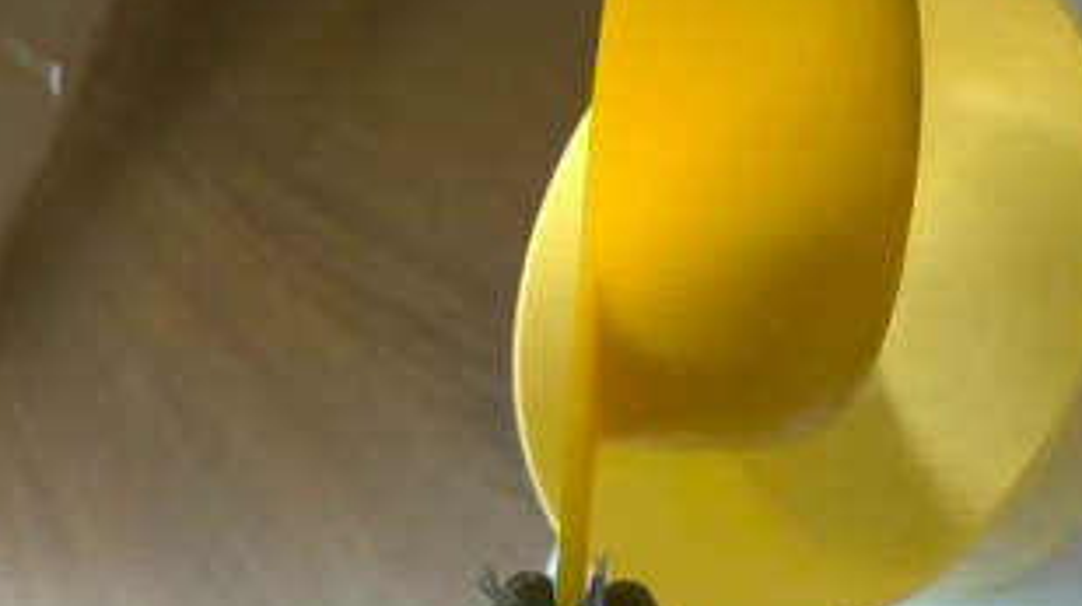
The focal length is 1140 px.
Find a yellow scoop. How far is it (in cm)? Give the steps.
Location: (754, 145)
Edge pixels: (586, 224), (903, 259)
Apparent size = √((903 − 586)² + (259 − 224)²) = 319 px
True size ≈ 2.9 cm
Distance from the camera = focal length × true size / apparent size = 1140 × 2.9 / 319 = 10.4 cm
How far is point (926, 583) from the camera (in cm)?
14.3
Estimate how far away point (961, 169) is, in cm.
20.4
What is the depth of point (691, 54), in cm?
9.7
